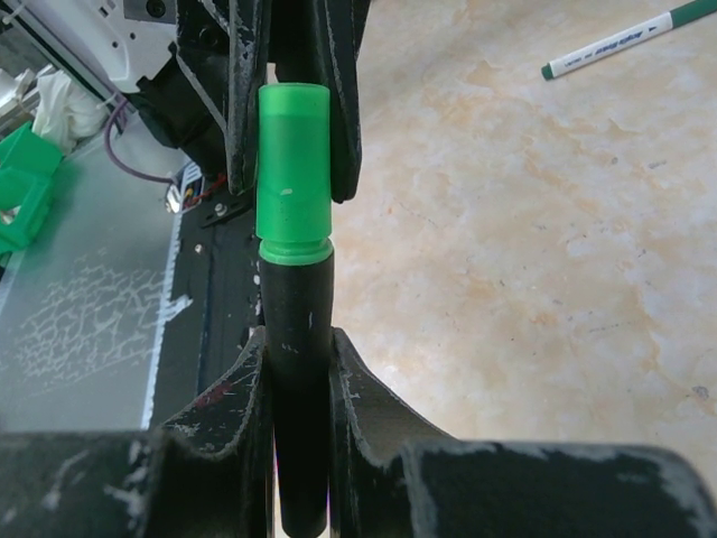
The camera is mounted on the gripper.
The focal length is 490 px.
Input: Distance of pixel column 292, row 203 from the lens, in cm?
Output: Roughly 9.5 centimeters
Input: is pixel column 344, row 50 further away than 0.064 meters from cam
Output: Yes
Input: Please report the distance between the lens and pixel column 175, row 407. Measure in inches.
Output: Roughly 16.2 inches
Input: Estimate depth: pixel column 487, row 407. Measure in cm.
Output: Roughly 30.1 centimeters
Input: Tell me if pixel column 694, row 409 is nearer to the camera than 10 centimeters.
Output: No
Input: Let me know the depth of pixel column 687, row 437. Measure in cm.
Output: Roughly 25.1 centimeters
